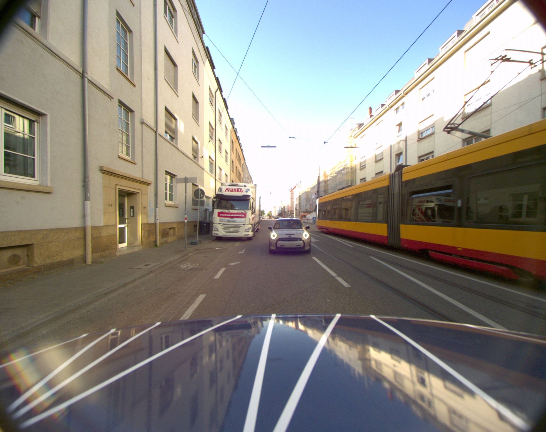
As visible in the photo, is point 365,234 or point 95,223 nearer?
point 95,223

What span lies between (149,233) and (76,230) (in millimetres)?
3322

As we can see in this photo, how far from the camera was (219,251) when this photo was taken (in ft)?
30.4

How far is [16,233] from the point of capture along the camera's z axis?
4.07 m

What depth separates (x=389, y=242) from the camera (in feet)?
25.3

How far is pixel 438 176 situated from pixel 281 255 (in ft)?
19.1

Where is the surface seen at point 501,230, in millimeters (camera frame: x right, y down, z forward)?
(4772, 260, 4026)

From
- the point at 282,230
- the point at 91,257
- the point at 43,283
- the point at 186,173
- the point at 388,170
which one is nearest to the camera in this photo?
the point at 43,283

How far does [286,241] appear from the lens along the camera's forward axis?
286 inches

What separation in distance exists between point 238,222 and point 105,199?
20.5ft

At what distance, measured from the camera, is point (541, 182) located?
5163mm

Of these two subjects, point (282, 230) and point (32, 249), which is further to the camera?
point (282, 230)

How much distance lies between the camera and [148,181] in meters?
8.59

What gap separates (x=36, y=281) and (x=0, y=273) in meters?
0.59

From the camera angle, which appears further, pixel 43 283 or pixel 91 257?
pixel 91 257

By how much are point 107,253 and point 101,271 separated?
1147mm

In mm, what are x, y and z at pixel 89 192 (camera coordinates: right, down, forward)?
(-5540, -766, 5759)

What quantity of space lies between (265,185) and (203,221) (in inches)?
1292

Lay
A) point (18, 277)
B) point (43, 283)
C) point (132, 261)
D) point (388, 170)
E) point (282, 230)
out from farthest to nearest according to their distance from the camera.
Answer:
point (388, 170), point (282, 230), point (132, 261), point (43, 283), point (18, 277)

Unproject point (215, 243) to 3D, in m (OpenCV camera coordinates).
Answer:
(-3.65, 1.57, 11.92)

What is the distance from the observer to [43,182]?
456 centimetres

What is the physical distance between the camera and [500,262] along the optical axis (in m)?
4.09

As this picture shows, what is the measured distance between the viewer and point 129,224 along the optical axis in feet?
25.7
